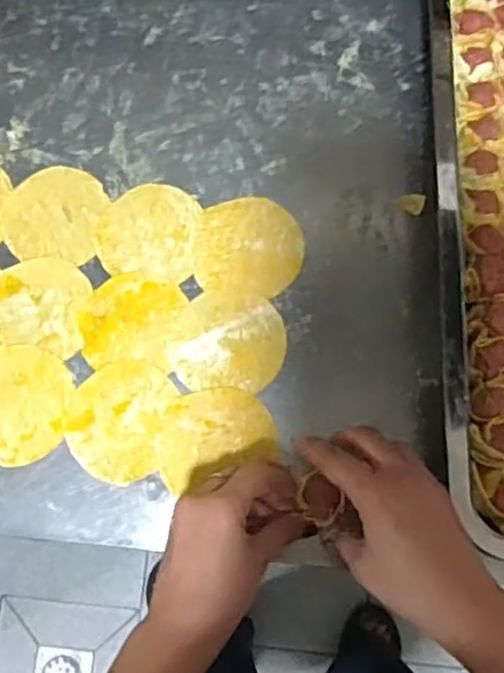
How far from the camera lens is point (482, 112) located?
0.527 m

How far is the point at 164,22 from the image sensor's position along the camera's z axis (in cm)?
58.3

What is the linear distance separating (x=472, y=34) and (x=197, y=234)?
0.250 metres

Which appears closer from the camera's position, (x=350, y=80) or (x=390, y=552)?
(x=390, y=552)

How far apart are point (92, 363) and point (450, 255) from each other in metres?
0.260

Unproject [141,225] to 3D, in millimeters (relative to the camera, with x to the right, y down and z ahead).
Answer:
(-85, -84, 541)

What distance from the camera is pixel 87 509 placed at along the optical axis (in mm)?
488

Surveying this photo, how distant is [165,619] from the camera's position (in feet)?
1.302

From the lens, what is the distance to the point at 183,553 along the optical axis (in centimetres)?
41.6

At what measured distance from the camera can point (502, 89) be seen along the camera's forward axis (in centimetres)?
53.2

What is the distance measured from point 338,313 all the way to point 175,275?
0.124 metres

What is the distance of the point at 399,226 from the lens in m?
0.545

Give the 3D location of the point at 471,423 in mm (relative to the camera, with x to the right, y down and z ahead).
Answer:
(142, 57, 470)

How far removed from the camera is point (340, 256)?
0.537 meters

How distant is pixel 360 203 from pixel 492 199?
0.094 m

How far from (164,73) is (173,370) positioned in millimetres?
241

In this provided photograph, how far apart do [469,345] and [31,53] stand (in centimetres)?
41.1

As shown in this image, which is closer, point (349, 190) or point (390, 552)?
point (390, 552)

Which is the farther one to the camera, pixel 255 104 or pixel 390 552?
pixel 255 104

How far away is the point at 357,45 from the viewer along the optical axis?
58.0cm

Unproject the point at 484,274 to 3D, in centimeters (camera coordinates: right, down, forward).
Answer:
(15.5, -4.1, 49.0)
